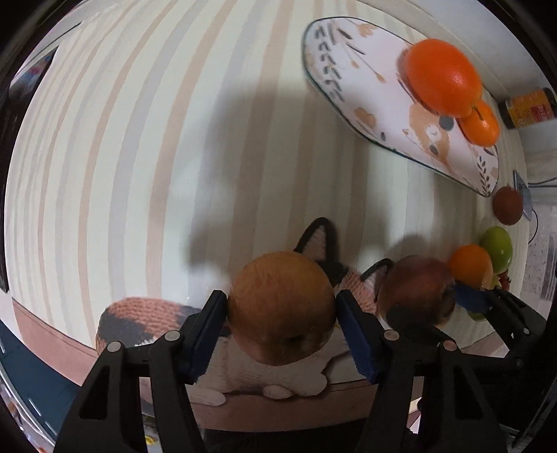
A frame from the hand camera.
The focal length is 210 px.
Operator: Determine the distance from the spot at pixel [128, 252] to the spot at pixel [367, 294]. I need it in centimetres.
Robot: about 19.1 centimetres
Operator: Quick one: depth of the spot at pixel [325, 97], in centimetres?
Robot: about 11.5 centimetres
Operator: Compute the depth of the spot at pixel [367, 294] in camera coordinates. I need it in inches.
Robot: about 6.3 inches
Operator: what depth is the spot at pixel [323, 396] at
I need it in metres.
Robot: about 0.165 metres
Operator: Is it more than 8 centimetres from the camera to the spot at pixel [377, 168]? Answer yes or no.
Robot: yes
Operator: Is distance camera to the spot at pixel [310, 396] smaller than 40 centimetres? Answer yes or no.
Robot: yes
